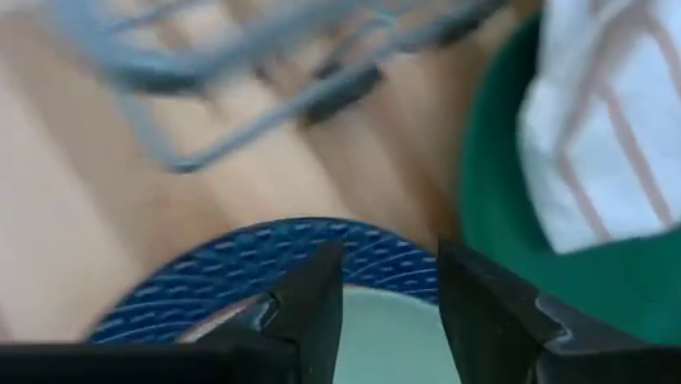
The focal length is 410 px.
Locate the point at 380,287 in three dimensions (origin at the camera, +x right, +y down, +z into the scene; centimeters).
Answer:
(1.9, 4.4, 19.2)

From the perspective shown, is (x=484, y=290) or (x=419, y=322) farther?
(x=419, y=322)

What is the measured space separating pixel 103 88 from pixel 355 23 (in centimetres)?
12.8

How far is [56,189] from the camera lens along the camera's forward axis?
0.173 m

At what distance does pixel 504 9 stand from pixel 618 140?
0.365ft

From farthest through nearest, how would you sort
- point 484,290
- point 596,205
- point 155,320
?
point 596,205 → point 155,320 → point 484,290

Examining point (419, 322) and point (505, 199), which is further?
point (505, 199)

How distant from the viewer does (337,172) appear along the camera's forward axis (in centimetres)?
21.1

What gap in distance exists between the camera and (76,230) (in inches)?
6.85

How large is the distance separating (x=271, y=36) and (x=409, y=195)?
0.109m

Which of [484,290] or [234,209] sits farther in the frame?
[234,209]

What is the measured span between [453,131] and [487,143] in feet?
0.079

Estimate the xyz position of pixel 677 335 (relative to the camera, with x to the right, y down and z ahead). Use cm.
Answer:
(22.4, 9.5, 26.3)

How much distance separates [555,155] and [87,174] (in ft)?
0.720

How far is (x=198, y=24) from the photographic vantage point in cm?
19.7

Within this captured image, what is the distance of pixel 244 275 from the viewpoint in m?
0.175

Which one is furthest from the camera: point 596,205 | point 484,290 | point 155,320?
point 596,205

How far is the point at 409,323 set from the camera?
0.162m

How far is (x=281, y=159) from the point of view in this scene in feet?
0.666

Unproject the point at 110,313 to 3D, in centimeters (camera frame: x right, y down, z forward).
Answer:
(-8.5, 4.5, 15.6)

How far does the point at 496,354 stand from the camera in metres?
0.073

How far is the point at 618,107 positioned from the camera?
0.625 feet

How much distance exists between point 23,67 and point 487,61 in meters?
0.234
